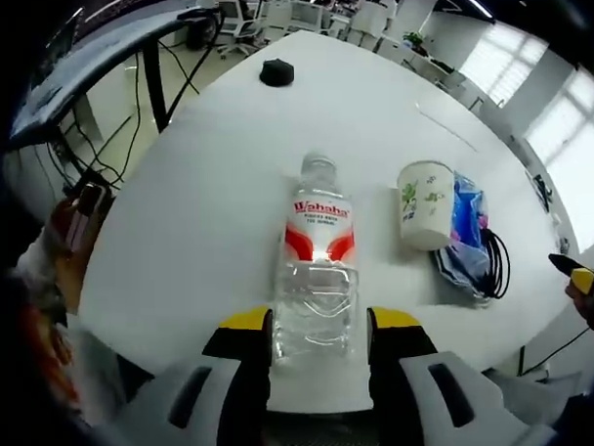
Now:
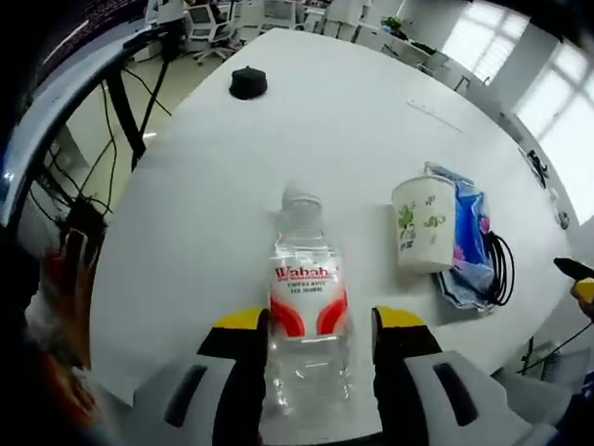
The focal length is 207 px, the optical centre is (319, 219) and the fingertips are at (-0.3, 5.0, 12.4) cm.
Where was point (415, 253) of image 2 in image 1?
[416, 223]
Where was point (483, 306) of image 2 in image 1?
[479, 294]
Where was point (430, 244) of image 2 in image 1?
[429, 215]
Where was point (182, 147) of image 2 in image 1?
[209, 117]
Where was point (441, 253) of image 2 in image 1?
[439, 224]
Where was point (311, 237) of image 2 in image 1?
[327, 185]
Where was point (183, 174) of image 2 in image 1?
[209, 138]
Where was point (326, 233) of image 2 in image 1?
[340, 190]
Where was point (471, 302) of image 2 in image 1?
[467, 283]
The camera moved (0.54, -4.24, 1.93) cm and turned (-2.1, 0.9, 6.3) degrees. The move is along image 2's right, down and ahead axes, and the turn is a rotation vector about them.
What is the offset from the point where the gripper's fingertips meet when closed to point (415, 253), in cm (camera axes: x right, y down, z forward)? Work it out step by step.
In image 1: (416, 223)
Lens distortion: too large to triangulate
Estimated depth ~ 16.3 cm
Right of the camera ~ 8.3 cm
Down from the camera ~ 3.0 cm
Offset = (right, down, depth) - fingertips = (8.3, 3.0, 16.3) - (-0.3, 5.0, 12.4) = (8.6, -2.0, 3.9) cm
Would the fingertips close on that exact spot? no
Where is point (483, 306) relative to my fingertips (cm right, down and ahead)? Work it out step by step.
In image 1: (479, 294)
Lens distortion: too large to triangulate
Estimated depth ~ 18.0 cm
Right of the camera ~ 20.4 cm
Down from the camera ~ 10.9 cm
Offset = (right, down, depth) - fingertips = (20.4, 10.9, 18.0) - (-0.3, 5.0, 12.4) = (20.7, 5.9, 5.6) cm
Would the fingertips close on that exact spot? no
